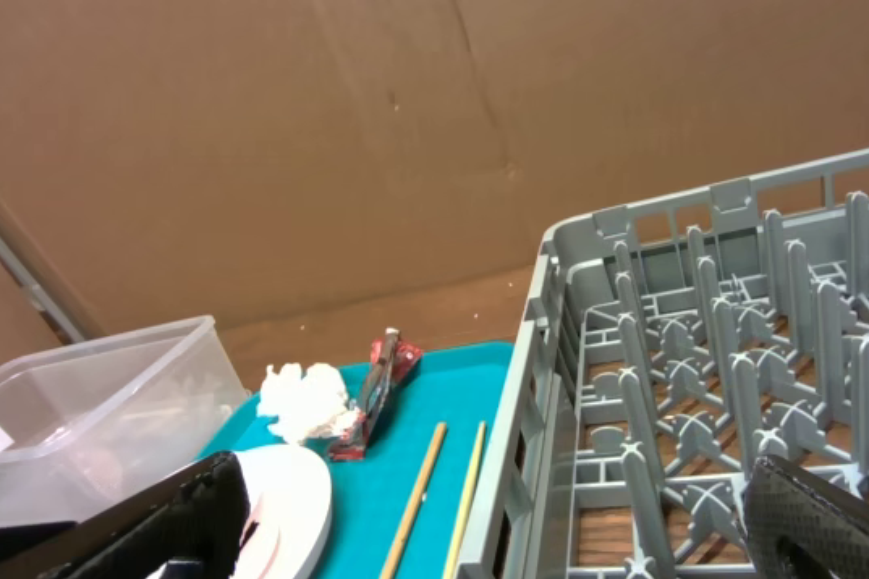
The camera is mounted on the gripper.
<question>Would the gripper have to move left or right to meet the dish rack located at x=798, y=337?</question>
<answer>right</answer>
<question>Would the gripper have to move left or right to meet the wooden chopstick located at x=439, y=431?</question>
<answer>left</answer>
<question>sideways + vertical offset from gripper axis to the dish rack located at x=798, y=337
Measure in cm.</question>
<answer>right: 20 and down: 10</answer>
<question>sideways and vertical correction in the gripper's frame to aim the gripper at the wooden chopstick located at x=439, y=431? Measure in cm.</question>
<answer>left: 4 and down: 19</answer>
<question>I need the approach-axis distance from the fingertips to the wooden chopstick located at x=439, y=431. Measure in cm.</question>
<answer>25</answer>
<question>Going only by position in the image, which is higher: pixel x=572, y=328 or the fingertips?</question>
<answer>pixel x=572, y=328</answer>
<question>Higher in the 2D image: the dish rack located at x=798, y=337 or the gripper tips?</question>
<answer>the dish rack located at x=798, y=337</answer>
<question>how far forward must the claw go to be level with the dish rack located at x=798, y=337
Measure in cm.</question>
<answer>23</answer>
